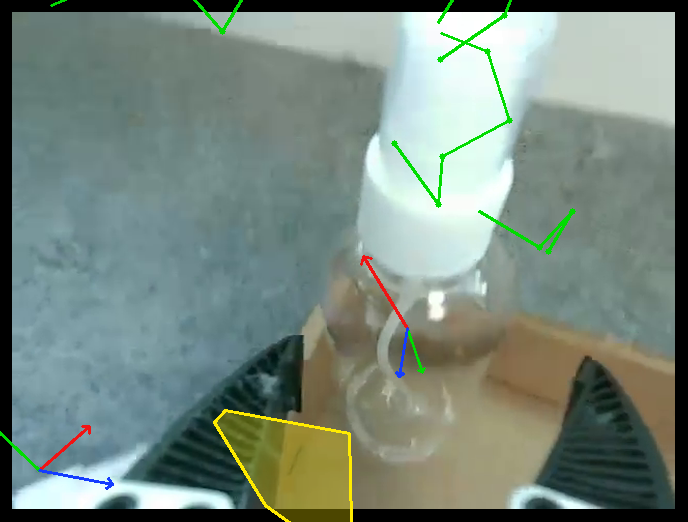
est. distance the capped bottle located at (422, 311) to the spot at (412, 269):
15 mm
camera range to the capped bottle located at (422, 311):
85 mm
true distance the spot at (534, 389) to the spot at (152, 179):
204 mm
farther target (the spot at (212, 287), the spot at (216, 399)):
the spot at (212, 287)
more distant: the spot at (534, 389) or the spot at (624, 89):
the spot at (624, 89)
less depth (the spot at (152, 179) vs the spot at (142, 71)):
the spot at (152, 179)
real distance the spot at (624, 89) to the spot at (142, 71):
289 mm
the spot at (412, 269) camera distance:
73 mm
